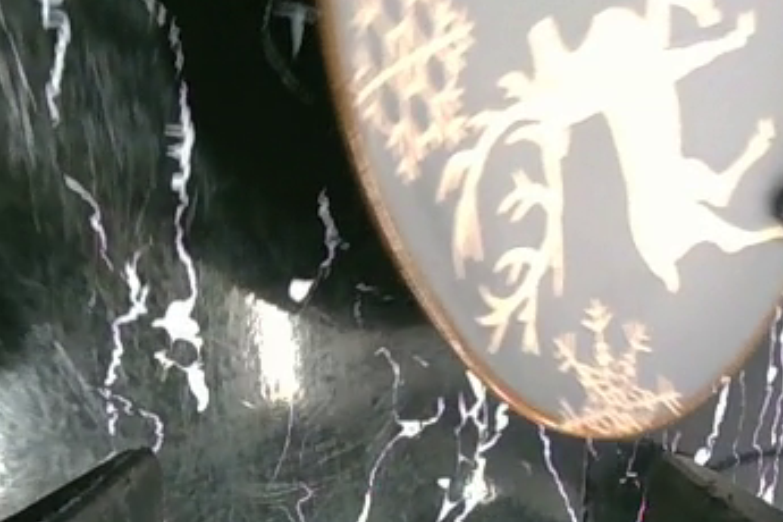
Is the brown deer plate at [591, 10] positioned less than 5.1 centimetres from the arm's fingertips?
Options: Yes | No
No
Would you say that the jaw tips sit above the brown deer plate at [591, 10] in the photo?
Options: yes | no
no
